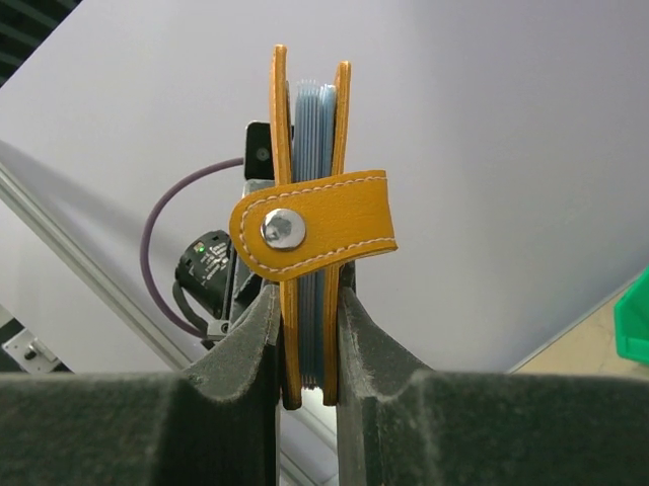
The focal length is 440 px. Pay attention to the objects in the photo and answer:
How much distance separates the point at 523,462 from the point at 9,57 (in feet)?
9.29

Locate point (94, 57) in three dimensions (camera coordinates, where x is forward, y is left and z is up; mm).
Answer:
(709, 374, 303)

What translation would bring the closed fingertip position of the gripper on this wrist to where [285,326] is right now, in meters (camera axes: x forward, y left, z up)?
(-0.035, 0.005, -0.004)

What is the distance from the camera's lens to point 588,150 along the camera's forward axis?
0.72 metres

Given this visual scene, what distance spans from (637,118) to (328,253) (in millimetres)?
804

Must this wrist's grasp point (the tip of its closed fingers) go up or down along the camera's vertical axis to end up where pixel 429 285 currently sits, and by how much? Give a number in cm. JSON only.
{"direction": "down", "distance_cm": 5.5}

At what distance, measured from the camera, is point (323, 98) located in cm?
11.6

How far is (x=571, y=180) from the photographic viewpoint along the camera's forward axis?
0.73 m

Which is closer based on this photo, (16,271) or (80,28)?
(80,28)

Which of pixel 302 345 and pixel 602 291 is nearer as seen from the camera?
pixel 302 345

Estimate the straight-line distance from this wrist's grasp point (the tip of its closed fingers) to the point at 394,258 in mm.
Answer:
622

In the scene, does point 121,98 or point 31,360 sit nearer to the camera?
point 121,98

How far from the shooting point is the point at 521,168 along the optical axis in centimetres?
72.5

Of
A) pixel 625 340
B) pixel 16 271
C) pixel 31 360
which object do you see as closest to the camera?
pixel 625 340

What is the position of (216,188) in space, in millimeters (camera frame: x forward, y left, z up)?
(740, 182, 91)

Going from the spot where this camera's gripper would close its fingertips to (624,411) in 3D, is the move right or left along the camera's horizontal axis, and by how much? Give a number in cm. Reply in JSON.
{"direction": "right", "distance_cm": 2.7}

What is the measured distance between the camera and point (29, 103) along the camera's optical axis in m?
0.73

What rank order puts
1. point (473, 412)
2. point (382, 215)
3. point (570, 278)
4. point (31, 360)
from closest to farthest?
1. point (473, 412)
2. point (382, 215)
3. point (570, 278)
4. point (31, 360)

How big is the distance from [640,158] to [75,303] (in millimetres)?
1059

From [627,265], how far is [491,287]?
22.9cm

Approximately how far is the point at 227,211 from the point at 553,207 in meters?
0.54

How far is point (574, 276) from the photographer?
0.76 metres

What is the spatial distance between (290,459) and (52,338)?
55.2 centimetres

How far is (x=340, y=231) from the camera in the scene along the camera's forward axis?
10.6 cm

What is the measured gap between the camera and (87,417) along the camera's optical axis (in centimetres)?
3.2

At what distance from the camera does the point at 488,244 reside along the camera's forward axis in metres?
0.75

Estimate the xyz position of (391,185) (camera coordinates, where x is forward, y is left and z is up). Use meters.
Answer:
(0.735, -0.111, 0.095)
